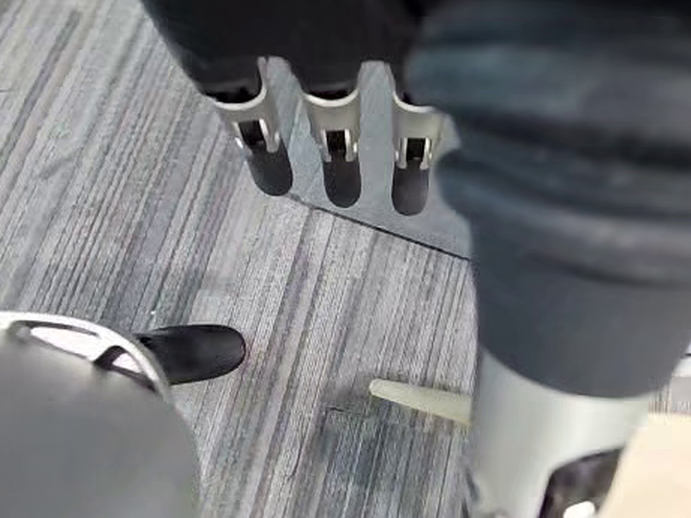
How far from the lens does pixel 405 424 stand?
0.605 m

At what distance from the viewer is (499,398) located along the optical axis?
2.67 inches

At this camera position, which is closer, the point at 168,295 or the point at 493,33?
the point at 493,33

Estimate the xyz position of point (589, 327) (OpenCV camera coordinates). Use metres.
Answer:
(0.031, 0.009, 0.054)

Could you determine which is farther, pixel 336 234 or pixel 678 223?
pixel 336 234

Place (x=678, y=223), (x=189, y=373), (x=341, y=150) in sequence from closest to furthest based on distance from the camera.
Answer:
(x=678, y=223), (x=341, y=150), (x=189, y=373)

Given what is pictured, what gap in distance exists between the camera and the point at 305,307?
0.607 metres

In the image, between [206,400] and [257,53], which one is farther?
[206,400]

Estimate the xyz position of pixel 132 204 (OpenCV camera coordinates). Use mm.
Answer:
(-252, -63, 582)

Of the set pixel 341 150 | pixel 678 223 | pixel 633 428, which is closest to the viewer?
pixel 678 223

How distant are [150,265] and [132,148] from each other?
14.6 centimetres

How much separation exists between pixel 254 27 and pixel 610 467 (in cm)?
9.8

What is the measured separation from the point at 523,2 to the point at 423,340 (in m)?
0.623

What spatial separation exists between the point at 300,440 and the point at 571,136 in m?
0.589

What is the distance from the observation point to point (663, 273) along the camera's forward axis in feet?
0.144

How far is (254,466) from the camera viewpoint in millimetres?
550

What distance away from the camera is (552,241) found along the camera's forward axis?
0.158 feet

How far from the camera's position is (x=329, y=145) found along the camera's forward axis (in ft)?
0.496

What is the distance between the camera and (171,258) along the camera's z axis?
579 mm

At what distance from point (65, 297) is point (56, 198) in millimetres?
115

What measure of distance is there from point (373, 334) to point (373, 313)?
0.097 ft

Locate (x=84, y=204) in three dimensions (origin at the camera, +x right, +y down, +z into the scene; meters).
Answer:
(-0.299, -0.061, 0.569)

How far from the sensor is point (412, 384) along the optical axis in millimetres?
621
